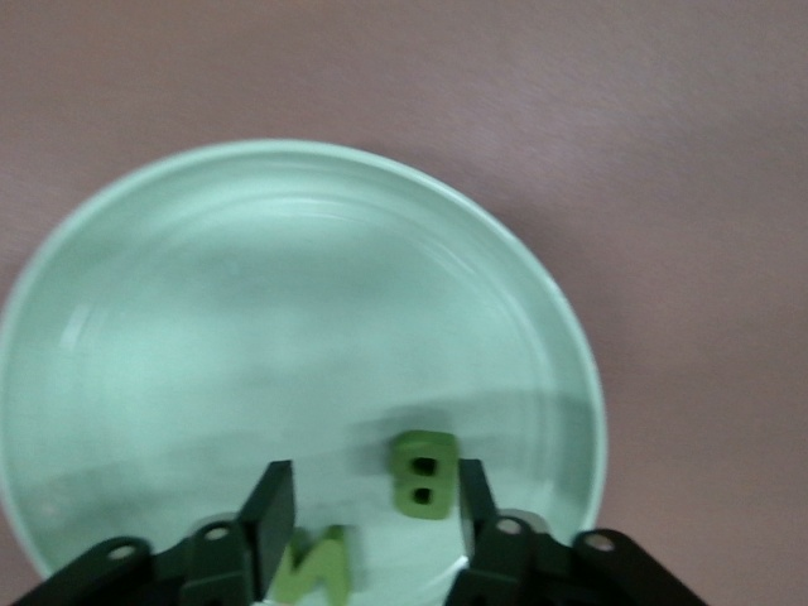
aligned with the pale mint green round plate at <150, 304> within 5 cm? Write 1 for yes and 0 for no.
0
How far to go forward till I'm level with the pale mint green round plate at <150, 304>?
Approximately 11 mm.
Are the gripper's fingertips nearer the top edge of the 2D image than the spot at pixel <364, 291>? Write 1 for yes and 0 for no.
0.
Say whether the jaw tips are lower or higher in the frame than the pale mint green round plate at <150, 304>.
Lower.
